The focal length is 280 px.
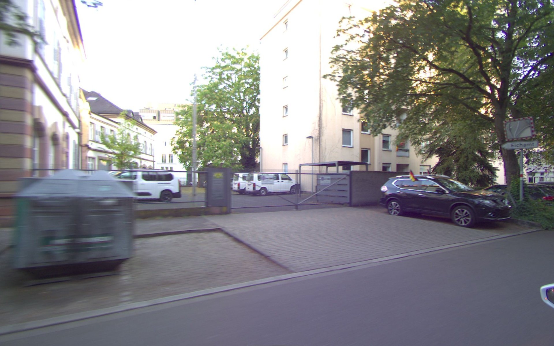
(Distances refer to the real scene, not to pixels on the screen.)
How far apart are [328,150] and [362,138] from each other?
4556mm

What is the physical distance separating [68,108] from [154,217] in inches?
462

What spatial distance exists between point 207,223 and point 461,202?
27.7ft

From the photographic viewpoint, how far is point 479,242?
7.14 m

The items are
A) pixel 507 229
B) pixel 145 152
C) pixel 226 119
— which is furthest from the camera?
pixel 145 152

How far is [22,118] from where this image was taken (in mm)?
7940

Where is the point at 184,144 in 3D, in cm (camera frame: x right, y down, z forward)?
(-1163, -365, 3478)

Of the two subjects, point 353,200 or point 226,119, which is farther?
point 226,119

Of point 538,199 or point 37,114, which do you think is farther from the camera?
point 538,199

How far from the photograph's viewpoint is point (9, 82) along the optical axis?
781 centimetres

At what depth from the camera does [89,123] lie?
3110 centimetres

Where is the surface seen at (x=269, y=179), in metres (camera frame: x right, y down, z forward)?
(-0.41, 0.16, 12.07)

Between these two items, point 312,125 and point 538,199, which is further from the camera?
point 312,125

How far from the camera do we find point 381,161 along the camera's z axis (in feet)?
91.9

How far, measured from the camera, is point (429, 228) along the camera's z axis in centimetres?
864

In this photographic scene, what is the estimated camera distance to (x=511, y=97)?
41.6 feet

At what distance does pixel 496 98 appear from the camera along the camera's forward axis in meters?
10.6

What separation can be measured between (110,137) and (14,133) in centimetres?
2521

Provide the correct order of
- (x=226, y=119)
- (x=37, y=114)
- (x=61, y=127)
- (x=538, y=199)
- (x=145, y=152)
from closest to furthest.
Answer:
(x=37, y=114) → (x=538, y=199) → (x=61, y=127) → (x=226, y=119) → (x=145, y=152)

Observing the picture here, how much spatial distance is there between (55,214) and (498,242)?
9.15 m

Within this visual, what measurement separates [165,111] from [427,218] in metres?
62.8

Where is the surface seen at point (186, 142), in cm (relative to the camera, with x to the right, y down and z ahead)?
(-1134, -385, 3474)

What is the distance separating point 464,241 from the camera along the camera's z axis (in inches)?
285
